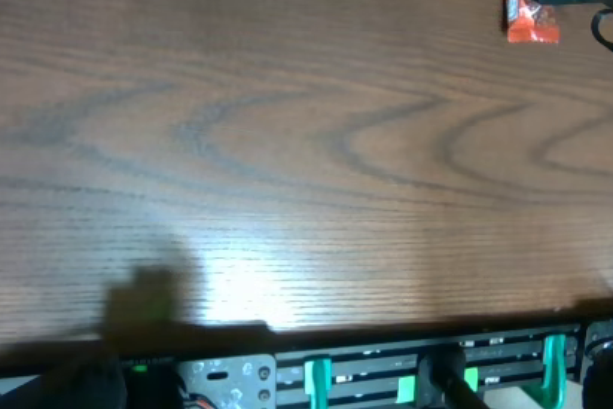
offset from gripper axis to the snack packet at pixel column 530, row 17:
Right by 15cm and up by 4cm.
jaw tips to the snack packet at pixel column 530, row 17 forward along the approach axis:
36cm.
